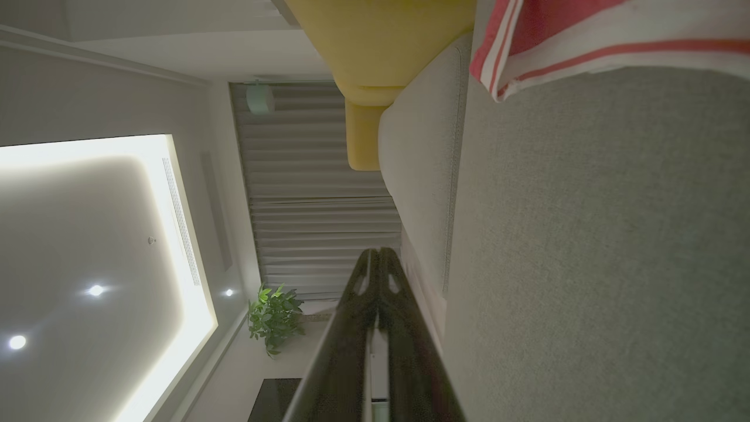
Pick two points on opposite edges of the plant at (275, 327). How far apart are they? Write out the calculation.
True size ≈ 70.5 cm
Edges: (274, 292), (276, 354)
Size in the image = √((276 - 274)² + (354 - 292)²) = 62 px
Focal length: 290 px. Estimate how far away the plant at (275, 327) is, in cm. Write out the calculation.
Depth = focal length × true size / size in the image = 290 × 70.5 / 62 = 329.8 cm
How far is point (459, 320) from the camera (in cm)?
36.6
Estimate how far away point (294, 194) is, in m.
3.671
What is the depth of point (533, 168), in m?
0.200
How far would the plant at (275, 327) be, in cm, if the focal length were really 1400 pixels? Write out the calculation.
Depth = focal length × true size / size in the image = 1400 × 70.5 / 62 = 1591.9 cm
